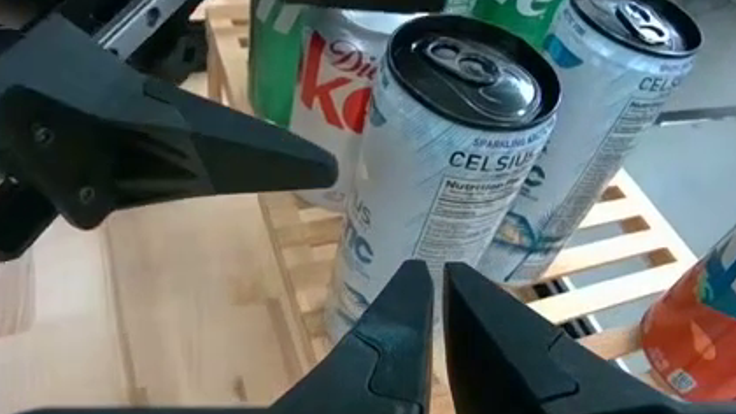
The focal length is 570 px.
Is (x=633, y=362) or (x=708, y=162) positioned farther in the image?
(x=708, y=162)

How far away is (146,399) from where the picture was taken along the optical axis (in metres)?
0.41

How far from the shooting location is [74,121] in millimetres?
141

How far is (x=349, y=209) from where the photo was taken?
0.22m

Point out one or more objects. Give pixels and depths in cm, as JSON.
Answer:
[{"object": "silver cola can", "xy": [319, 76], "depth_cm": 25.2}]

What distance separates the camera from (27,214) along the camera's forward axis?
0.16m

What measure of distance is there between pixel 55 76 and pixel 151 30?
52 mm

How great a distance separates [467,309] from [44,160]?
0.11 m

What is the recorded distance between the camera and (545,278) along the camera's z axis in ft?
1.06

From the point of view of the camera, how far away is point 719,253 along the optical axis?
250 millimetres

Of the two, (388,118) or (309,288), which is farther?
(309,288)

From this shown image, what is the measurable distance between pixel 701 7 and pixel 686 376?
11.290 ft

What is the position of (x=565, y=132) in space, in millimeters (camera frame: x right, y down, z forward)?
(81, -31, 229)

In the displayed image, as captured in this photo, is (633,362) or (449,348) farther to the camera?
(633,362)

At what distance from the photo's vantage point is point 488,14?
1.246ft

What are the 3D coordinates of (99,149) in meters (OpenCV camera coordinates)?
(-0.070, -0.015, 0.152)

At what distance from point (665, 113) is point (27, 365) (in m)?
2.43

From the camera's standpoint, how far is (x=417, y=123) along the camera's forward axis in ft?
0.54
